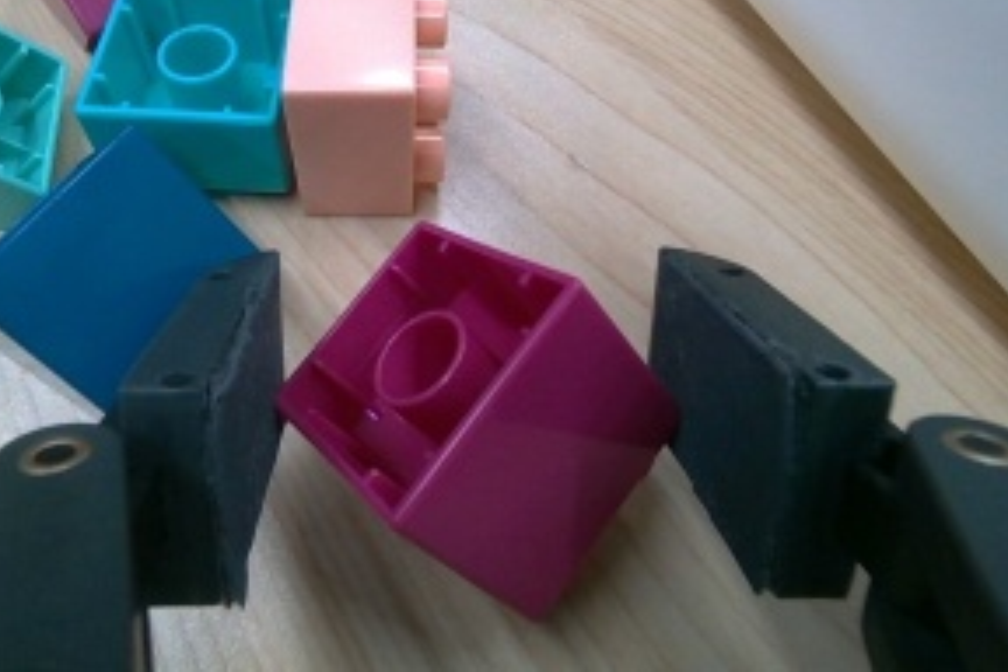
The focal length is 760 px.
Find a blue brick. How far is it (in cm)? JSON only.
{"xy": [99, 260], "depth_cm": 9.9}
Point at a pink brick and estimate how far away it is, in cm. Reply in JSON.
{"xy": [358, 78], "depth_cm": 10.8}
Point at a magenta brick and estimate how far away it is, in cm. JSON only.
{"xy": [477, 404], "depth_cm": 7.1}
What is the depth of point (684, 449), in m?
0.088
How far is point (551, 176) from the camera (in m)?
0.138
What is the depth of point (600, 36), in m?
0.157
